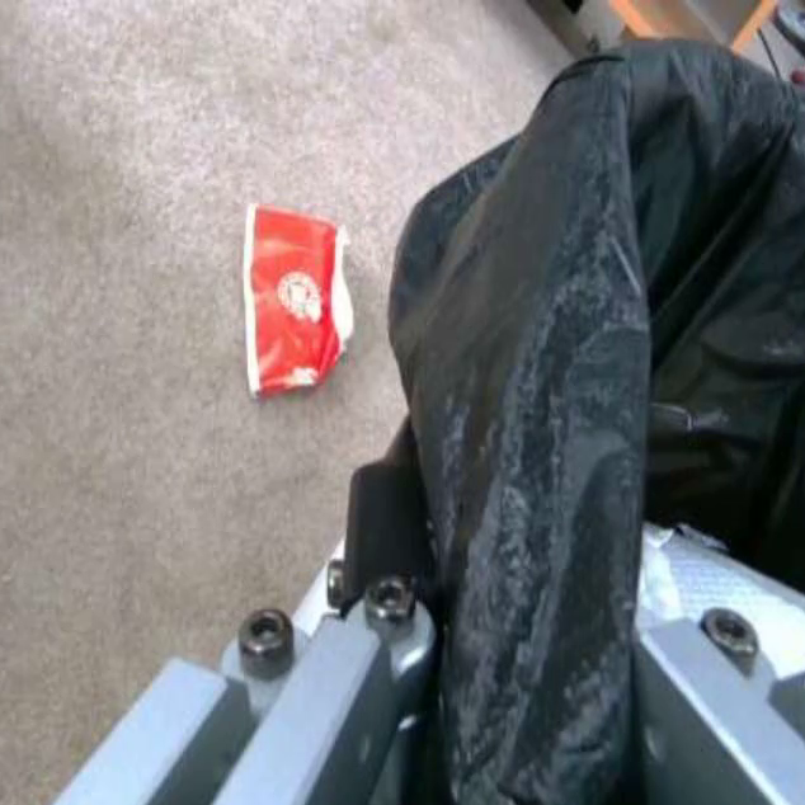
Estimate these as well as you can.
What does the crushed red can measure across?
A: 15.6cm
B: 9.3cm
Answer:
B
